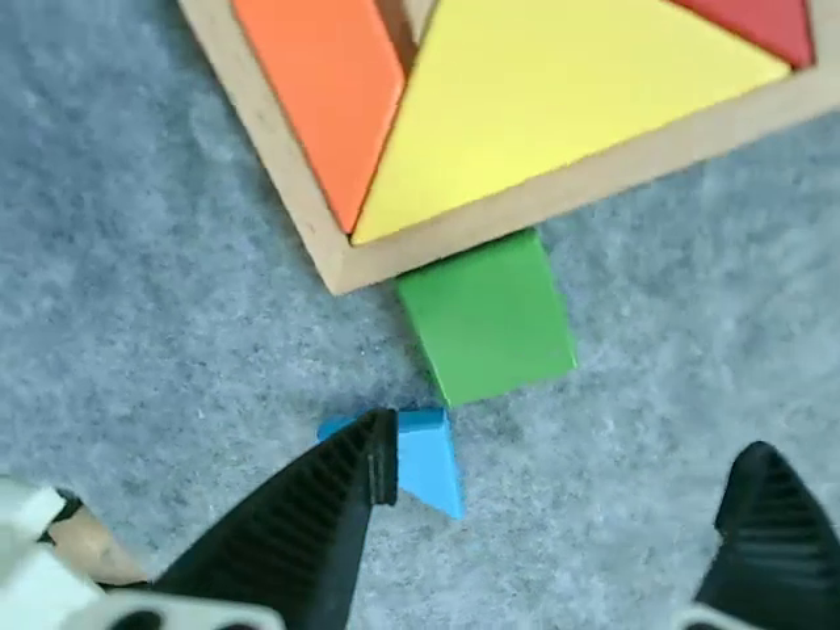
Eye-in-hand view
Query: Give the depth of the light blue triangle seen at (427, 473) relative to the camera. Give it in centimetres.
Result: 15.8 centimetres, roughly.
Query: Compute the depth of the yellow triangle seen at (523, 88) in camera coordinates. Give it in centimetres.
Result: Depth: 11.7 centimetres.
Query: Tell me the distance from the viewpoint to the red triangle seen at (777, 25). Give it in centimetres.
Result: About 11.2 centimetres from the camera.
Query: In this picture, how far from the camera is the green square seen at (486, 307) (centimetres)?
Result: The camera is 13.8 centimetres from the green square seen at (486, 307).
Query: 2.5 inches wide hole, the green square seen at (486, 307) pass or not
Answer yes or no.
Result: yes
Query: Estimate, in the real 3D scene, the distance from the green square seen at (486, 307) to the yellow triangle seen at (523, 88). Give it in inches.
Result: My estimate is 1.9 inches.
